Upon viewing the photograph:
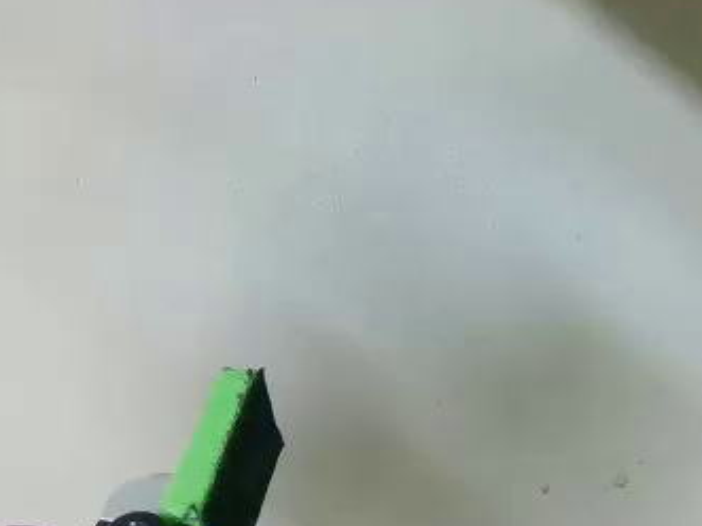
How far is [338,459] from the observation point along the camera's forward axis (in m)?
0.25

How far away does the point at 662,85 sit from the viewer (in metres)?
0.24

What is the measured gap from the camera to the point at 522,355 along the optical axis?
24.2cm

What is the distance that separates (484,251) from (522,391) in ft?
0.16

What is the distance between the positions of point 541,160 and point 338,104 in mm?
68

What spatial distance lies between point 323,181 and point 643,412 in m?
0.13

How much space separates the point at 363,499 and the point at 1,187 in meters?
0.16

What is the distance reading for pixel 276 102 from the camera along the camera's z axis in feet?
0.80

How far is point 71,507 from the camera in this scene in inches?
9.91

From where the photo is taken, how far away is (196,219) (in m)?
0.25

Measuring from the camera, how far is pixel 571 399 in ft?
0.79

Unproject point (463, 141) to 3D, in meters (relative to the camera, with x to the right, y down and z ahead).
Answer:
(0.036, -0.039, 0.240)

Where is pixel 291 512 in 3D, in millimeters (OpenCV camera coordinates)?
(-21, 83, 248)

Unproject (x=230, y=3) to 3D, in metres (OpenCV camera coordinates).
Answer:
(-0.042, -0.085, 0.242)

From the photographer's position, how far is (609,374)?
0.24m

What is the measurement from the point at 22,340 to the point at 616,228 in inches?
8.08

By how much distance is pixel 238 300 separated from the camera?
24.6 centimetres

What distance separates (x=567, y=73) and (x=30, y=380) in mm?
211
